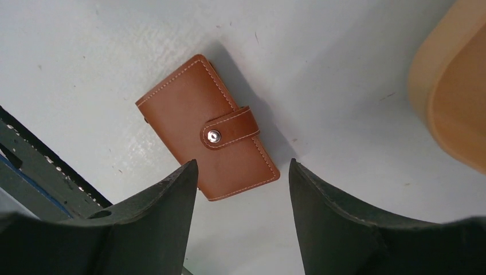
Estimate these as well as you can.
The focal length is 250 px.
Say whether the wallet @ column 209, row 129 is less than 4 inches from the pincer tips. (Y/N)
Y
